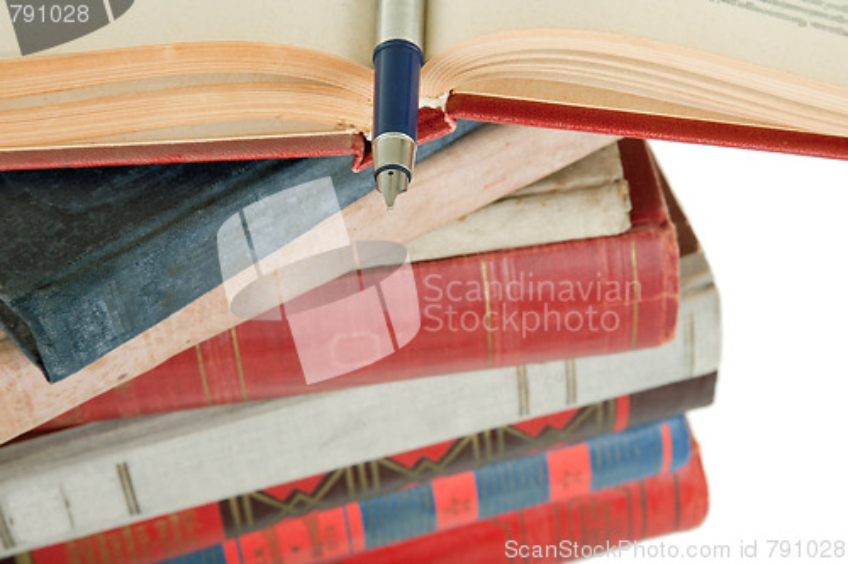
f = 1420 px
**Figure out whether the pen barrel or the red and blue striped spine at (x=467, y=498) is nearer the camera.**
The pen barrel.

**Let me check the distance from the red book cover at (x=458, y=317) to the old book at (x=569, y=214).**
Around 4.3 centimetres.

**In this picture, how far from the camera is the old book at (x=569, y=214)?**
Around 40.7 centimetres.

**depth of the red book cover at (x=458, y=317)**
Around 41.0 centimetres.

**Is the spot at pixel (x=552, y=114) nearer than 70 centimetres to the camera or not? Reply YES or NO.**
YES.

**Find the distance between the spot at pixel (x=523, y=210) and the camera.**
Around 40.6 centimetres.

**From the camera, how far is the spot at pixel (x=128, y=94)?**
Around 36.1 centimetres.

